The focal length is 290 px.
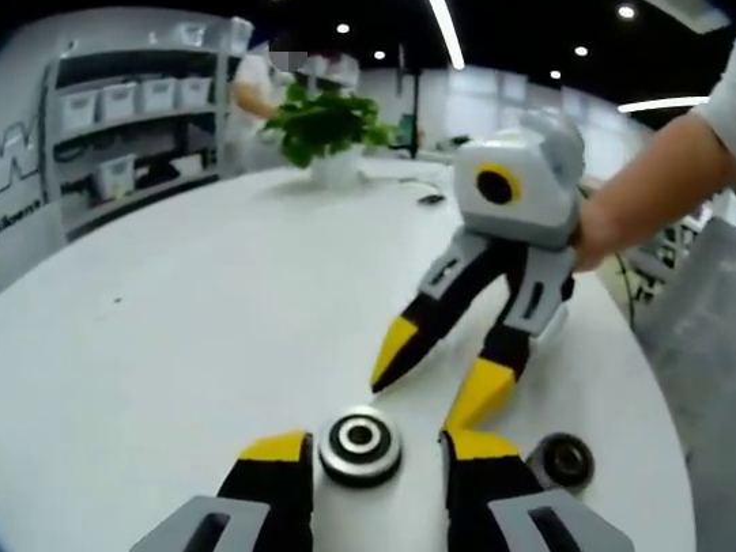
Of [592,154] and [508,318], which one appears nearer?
[508,318]

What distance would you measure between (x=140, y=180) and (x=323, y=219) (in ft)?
6.754

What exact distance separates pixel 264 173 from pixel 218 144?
1.275m

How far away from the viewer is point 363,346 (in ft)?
0.699

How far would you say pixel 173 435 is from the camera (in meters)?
0.127

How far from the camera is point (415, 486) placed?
0.116 meters

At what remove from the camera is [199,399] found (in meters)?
0.156

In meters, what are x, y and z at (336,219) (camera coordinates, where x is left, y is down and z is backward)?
(0.055, -0.099, -0.501)

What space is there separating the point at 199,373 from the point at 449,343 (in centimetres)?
19.2

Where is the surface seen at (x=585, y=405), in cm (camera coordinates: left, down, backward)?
(-15.9, 9.1, -15.1)

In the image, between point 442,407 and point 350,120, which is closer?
point 442,407

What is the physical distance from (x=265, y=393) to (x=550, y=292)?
0.181 m

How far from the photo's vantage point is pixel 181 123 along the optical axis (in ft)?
6.398

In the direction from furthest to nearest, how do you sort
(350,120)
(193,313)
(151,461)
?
(350,120)
(193,313)
(151,461)

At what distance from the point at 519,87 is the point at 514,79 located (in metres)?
0.167

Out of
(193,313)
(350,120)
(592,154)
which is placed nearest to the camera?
(193,313)

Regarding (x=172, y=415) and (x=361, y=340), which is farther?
(x=361, y=340)

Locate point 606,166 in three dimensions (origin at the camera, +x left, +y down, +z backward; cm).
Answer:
(-410.4, -203.4, -351.8)

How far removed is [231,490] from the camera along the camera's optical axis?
0.197ft

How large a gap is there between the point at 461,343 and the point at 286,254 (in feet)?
0.791

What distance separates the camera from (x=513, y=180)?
0.137m

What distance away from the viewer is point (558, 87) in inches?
133.23

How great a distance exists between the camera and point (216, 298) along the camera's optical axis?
0.871 ft
